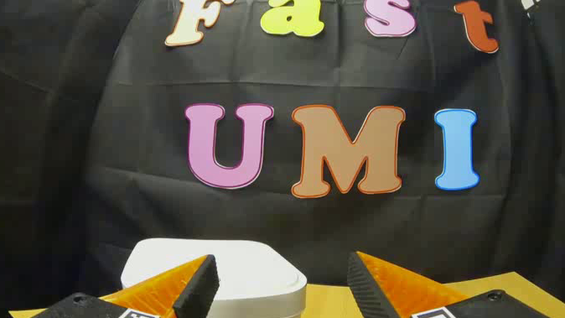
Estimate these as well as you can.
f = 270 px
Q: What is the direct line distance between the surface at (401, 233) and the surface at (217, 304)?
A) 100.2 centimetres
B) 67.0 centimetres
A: B
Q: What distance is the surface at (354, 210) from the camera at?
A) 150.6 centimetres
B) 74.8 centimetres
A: B
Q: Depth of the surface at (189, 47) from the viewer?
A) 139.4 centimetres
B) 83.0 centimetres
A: B
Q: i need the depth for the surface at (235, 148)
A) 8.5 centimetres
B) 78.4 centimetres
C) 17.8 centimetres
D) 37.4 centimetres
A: B
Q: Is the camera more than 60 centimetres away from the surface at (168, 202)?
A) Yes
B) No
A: A
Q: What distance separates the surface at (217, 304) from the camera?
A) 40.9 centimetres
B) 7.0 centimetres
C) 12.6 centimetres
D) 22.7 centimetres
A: D
